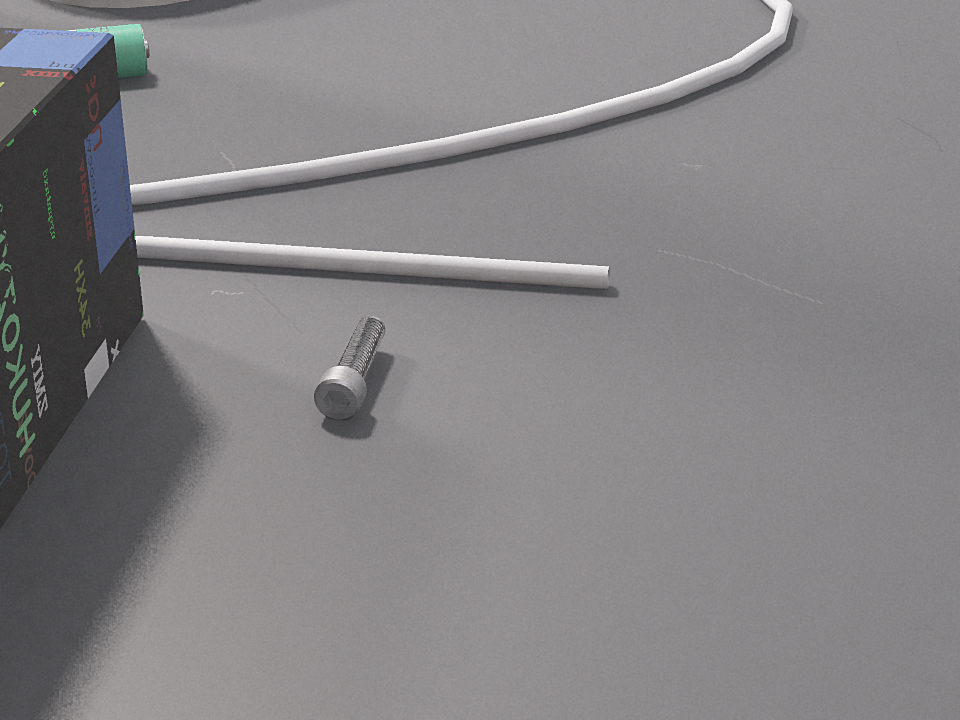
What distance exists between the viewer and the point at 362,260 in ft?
1.344

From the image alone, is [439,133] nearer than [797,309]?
No

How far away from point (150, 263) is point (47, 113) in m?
0.088

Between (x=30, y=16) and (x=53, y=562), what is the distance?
0.295 meters

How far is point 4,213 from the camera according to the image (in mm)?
316

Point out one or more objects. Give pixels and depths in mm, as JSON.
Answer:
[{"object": "bolt", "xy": [351, 371], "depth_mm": 356}]

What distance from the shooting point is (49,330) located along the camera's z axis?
1.118 feet

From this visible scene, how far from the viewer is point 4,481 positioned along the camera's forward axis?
0.324 metres

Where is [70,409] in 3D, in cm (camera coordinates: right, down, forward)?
(-7.8, 0.9, 35.4)

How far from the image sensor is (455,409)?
14.20 inches

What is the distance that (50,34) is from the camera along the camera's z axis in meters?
0.362

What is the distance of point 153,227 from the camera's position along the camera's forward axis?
1.425 ft

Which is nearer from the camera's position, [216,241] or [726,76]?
[216,241]

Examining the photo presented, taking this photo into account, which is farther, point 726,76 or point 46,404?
point 726,76

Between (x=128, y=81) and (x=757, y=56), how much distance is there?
0.177 m

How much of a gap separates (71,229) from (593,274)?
115mm

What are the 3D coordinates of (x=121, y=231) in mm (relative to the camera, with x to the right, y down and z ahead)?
(-73, -26, 376)

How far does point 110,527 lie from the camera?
1.069 ft
